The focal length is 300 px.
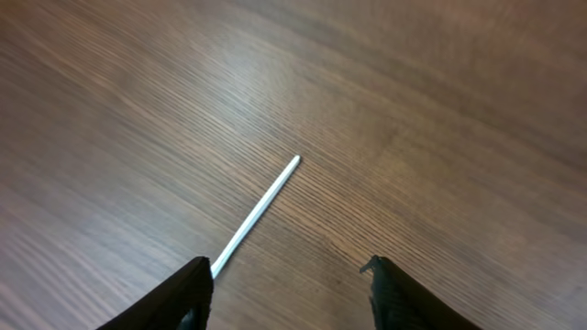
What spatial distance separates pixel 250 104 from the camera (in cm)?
23.3

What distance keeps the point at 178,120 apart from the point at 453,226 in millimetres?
226

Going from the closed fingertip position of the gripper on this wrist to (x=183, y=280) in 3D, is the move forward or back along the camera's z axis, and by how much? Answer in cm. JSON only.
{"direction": "back", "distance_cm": 2.0}

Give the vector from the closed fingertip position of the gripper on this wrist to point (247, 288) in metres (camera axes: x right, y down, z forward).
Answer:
(-0.036, 0.062, 0.138)

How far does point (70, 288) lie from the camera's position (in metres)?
0.250

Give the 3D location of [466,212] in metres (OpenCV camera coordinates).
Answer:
(0.125, 0.034, 0.215)

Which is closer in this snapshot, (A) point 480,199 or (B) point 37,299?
(A) point 480,199

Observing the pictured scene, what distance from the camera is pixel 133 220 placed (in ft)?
0.798

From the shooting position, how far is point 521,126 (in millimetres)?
211

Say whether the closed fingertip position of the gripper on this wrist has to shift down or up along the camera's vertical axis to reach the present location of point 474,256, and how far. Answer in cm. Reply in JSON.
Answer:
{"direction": "down", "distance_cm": 3.2}

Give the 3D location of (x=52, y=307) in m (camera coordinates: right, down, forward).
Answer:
(-0.207, 0.121, 0.252)

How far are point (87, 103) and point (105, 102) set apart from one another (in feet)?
0.055

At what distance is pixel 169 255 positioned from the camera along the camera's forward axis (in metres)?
0.240

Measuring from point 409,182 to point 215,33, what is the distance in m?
0.190

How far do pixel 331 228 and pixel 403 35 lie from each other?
0.505 ft

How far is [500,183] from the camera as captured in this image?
212mm

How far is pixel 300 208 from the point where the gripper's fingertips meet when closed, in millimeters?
133

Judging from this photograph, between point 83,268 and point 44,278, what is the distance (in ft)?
0.126

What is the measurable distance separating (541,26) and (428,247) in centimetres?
17.6

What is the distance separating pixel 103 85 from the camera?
0.246m

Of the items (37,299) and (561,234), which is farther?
(37,299)

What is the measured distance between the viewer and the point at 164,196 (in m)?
0.240

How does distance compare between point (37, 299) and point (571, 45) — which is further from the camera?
point (37, 299)

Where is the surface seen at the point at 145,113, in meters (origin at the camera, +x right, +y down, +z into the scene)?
(-0.122, -0.043, 0.242)

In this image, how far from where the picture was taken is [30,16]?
0.254 metres
